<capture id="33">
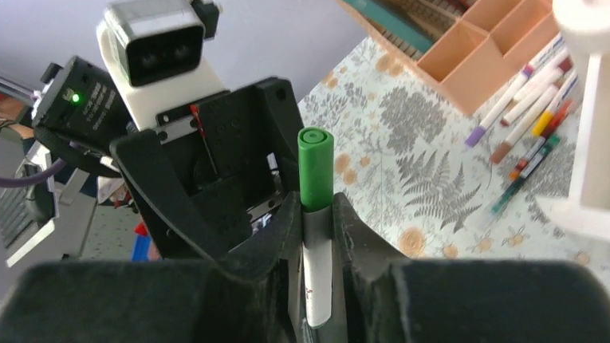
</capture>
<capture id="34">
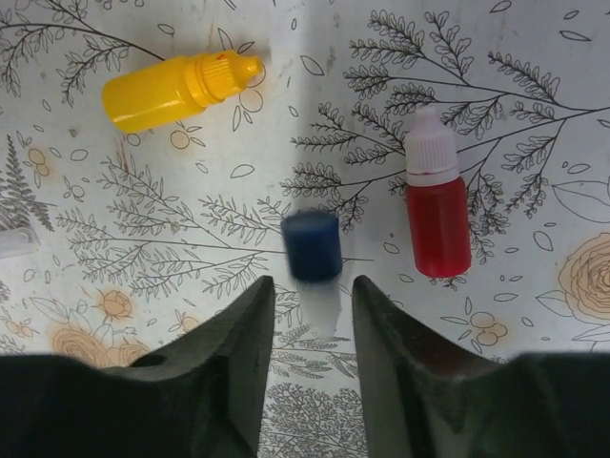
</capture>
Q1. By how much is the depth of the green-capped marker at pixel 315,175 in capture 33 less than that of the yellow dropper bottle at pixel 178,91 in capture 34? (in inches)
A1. 0.9 in

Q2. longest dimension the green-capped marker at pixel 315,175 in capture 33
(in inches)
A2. Approx. 1.2 in

